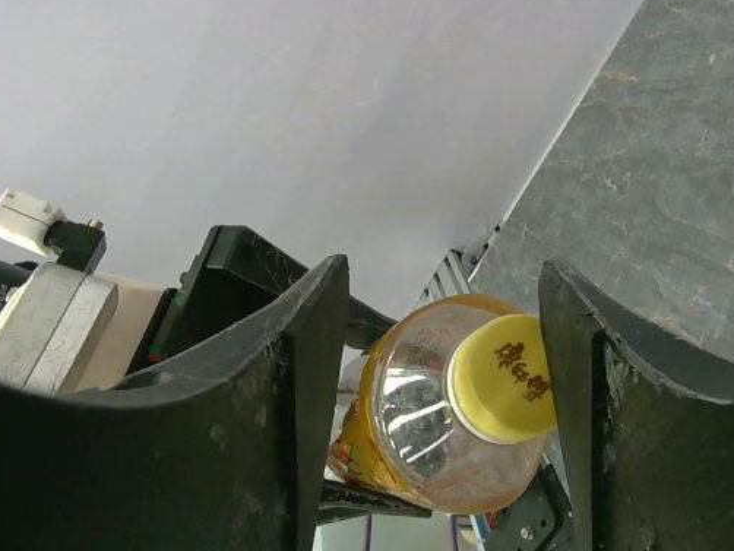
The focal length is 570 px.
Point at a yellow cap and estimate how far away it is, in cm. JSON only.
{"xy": [497, 376], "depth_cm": 13.9}
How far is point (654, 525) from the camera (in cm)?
7.4
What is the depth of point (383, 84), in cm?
68.5
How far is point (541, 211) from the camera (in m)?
0.668
